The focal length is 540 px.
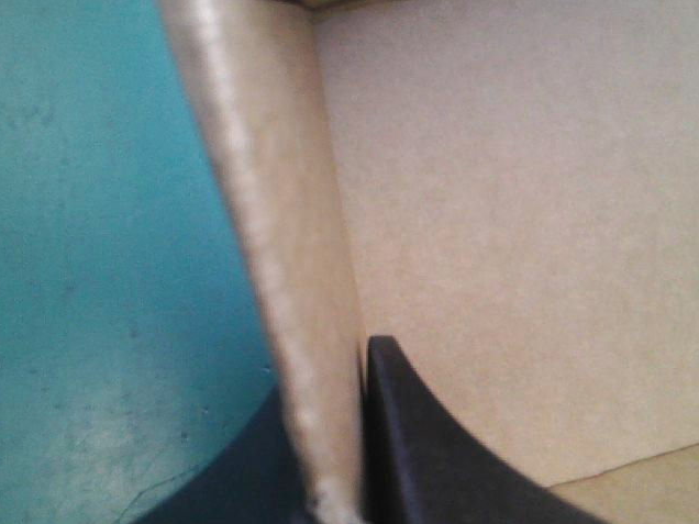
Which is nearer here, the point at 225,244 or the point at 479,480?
the point at 479,480

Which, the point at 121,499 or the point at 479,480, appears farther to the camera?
the point at 121,499

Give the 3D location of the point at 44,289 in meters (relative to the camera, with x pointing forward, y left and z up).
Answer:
(0.236, 0.131, -0.012)

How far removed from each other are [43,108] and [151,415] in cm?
14.6

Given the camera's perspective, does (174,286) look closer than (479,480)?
No

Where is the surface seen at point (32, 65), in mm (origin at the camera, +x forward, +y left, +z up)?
(247, 146, 91)

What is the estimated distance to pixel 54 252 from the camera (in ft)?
0.78

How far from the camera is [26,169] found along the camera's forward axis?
0.24m

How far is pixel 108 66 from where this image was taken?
0.810ft

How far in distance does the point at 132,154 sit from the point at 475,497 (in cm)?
22.4

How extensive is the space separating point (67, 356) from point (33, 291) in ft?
0.10

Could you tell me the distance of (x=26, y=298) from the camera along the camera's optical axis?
23.5 cm

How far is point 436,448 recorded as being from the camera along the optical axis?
7.6 centimetres

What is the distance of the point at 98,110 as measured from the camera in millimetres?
245

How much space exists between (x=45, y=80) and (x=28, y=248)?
0.08 meters

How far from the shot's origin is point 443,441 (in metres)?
0.08

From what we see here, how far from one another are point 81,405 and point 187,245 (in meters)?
0.08

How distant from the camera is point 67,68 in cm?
24.7

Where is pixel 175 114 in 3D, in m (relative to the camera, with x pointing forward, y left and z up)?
(0.245, 0.079, 0.067)

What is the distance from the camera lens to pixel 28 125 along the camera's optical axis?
24.3cm

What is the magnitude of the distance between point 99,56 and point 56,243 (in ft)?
0.29
